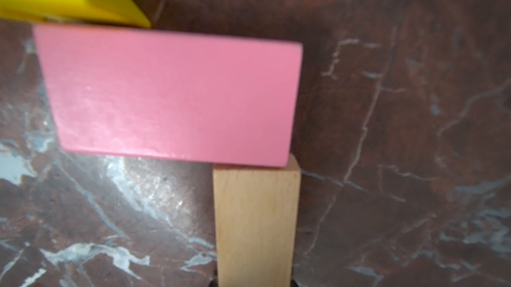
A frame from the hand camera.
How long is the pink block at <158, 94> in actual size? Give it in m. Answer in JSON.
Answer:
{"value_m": 0.060}
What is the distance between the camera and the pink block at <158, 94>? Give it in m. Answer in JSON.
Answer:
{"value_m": 0.055}
